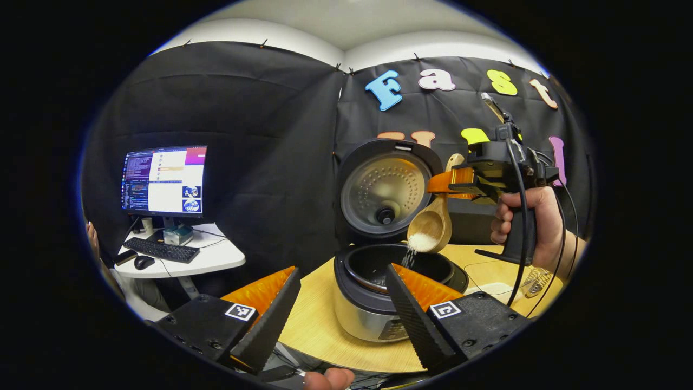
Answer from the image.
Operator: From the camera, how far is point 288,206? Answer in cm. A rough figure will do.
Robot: The depth is 85 cm.
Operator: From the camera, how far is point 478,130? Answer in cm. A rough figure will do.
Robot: The depth is 54 cm.
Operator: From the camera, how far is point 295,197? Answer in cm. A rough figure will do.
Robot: The depth is 87 cm.
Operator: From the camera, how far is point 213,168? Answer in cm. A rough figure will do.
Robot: The depth is 61 cm.
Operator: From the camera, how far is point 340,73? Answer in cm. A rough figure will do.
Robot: The depth is 96 cm.
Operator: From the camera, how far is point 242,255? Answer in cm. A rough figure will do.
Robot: The depth is 42 cm.
